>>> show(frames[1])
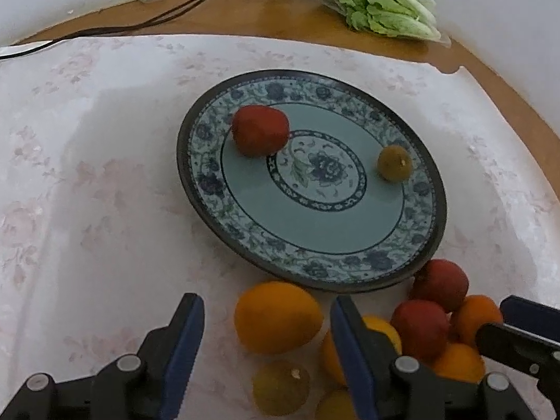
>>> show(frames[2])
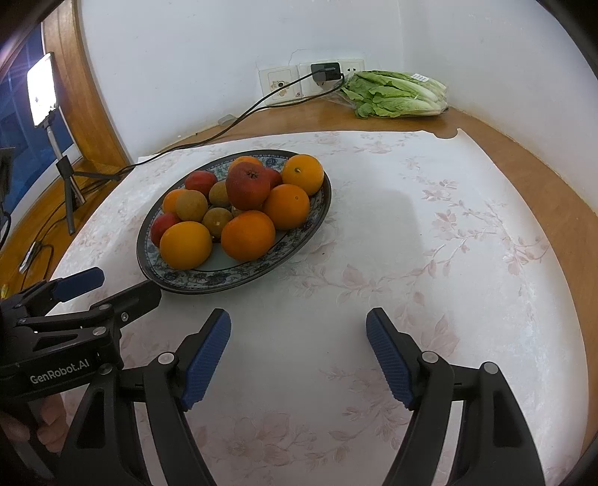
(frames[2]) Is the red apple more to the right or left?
Left

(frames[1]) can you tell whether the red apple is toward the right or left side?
Right

